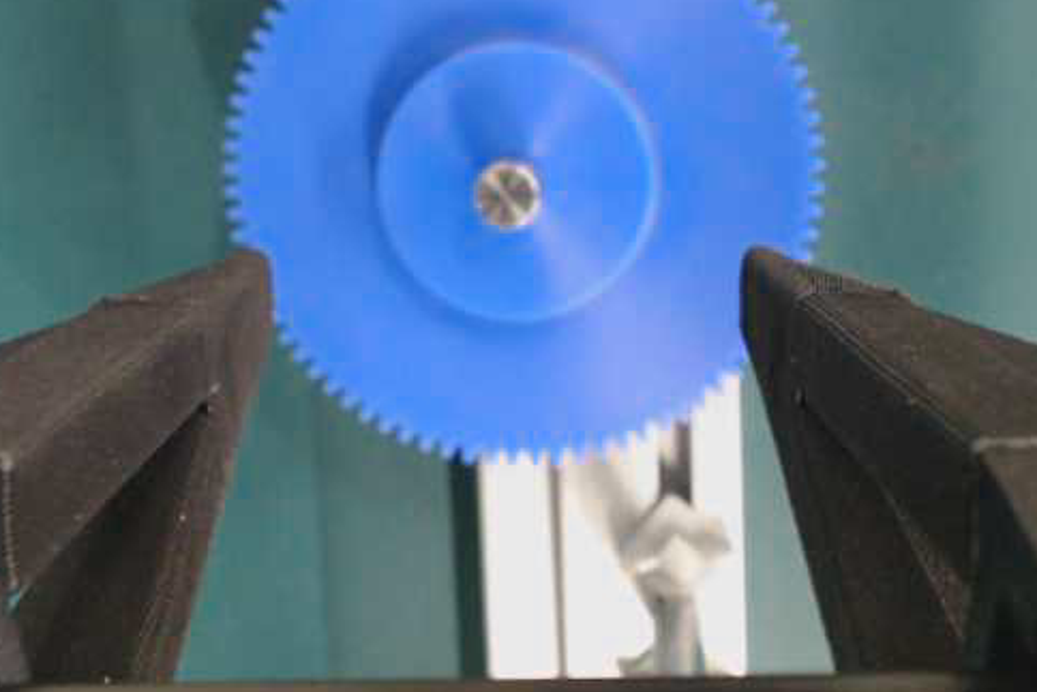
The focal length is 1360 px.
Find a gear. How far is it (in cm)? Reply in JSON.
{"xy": [313, 185], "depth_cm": 27.9}
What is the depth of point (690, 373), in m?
0.280
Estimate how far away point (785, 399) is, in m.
0.146
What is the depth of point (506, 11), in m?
0.271
